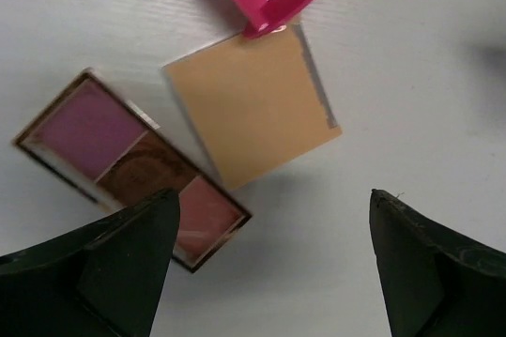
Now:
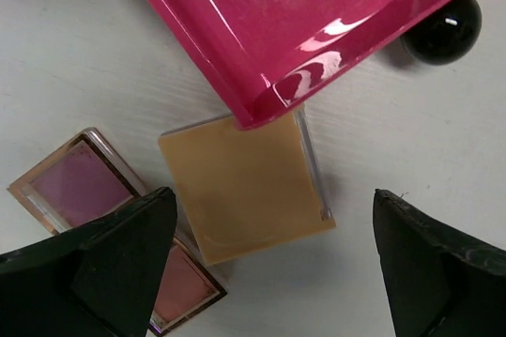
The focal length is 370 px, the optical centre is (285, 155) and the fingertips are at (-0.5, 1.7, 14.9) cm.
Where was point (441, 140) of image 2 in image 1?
[418, 41]
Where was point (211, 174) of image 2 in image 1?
[221, 98]
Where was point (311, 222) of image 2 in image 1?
[319, 133]
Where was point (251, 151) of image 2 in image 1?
[257, 69]
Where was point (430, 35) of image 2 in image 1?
out of view
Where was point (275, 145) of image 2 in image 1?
[277, 61]
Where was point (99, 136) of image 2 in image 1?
[101, 75]
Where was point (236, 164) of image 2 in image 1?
[243, 85]
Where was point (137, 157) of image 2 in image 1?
[142, 93]
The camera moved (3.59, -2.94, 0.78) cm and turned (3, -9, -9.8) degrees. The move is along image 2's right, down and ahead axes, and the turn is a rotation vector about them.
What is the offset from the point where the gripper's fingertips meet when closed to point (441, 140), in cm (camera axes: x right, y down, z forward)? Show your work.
Match in image 1: (418, 41)
Lens distortion: small
With the camera's turn undone = (418, 41) rotated by (-3, 9, 9.8) degrees = (503, 85)
Parallax in x = 503 - 441 = 62 px
Pixels from centre = 503 - 285 = 218 px
Depth = (focal length × move right - pixels from centre × move ahead) / parallax = (370 × 3.59 - 218 × 0.78) / 62 = (1328.3 - 170.04) / 62 = 1158.26 / 62 = 18.7 cm
Right of the camera = (x - centre x) × depth / focal length = (441 - 285) × 18.7 / 370 = 7.9 cm
Down from the camera = (y - centre y) × depth / focal length = (140 - 155) × 18.7 / 370 = -0.8 cm
Offset = (right, down, depth) - fingertips = (7.9, -0.8, 18.7) - (-0.5, 1.7, 14.9) = (8.4, -2.5, 3.8) cm
Between the fingers? no
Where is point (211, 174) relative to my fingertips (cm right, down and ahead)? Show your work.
Match in image 1: (221, 98)
Lens distortion: small
With the camera's turn undone = (221, 98) rotated by (-3, 9, 9.8) degrees = (288, 113)
Parallax in x = 288 - 211 = 77 px
Pixels from centre = 288 - 285 = 3 px
Depth = (focal length × move right - pixels from centre × move ahead) / parallax = (370 × 3.59 - 3 × 0.78) / 77 = (1328.3 - 2.34) / 77 = 1325.96 / 77 = 17.2 cm
Right of the camera = (x - centre x) × depth / focal length = (211 - 285) × 17.2 / 370 = -3.4 cm
Down from the camera = (y - centre y) × depth / focal length = (174 - 155) × 17.2 / 370 = 0.9 cm
Offset = (right, down, depth) - fingertips = (-3.4, 0.9, 17.2) - (-0.5, 1.7, 14.9) = (-2.9, -0.8, 2.3) cm
Between the fingers? no
